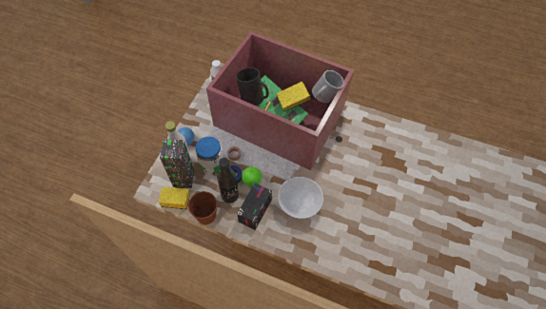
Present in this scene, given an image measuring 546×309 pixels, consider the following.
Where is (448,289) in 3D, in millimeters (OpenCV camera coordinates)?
(517, 398, 1218)

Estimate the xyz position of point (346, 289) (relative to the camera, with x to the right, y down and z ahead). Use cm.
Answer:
(35.1, 64.6, 195.6)

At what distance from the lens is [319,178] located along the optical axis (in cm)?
139.4

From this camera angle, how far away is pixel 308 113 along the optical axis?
5.010 ft

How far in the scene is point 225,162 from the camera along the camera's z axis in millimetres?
1156

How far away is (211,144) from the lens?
51.79 inches

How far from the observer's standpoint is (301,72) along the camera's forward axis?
1471 mm

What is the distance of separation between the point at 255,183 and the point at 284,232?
181mm

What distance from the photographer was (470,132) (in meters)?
2.42

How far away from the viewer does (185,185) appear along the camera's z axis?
134.9cm

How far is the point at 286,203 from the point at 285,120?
0.28 m

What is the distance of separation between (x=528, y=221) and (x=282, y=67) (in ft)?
3.18

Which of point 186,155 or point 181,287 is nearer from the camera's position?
point 186,155

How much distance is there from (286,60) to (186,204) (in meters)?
0.62

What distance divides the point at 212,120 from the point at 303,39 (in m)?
1.55

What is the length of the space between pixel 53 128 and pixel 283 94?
1671 millimetres

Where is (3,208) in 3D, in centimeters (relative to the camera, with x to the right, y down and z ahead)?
(-146.3, 29.3, 212.5)

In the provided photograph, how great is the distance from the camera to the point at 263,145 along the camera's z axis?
4.691ft

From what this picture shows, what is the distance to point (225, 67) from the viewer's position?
4.439 ft
